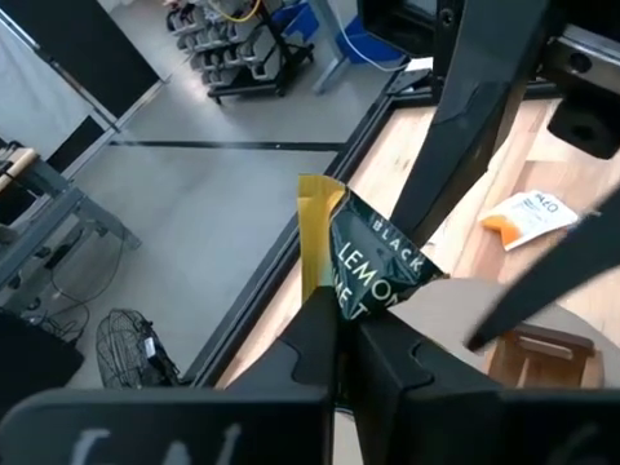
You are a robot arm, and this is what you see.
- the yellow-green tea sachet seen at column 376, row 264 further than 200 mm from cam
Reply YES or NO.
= NO.
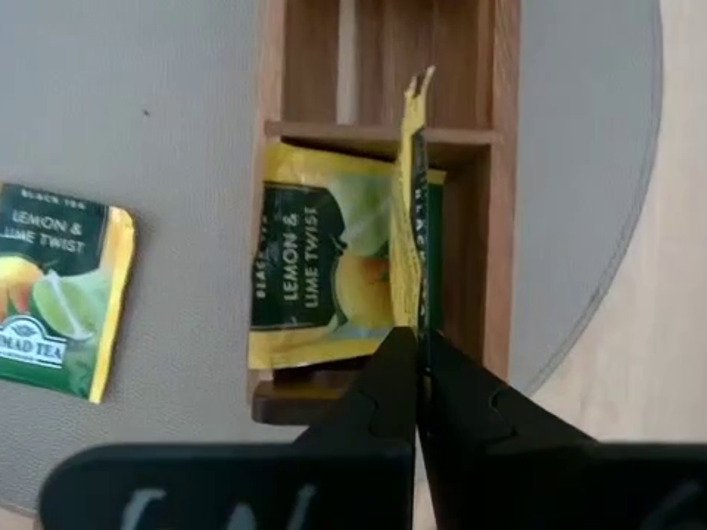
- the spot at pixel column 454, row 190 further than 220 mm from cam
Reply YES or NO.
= NO.
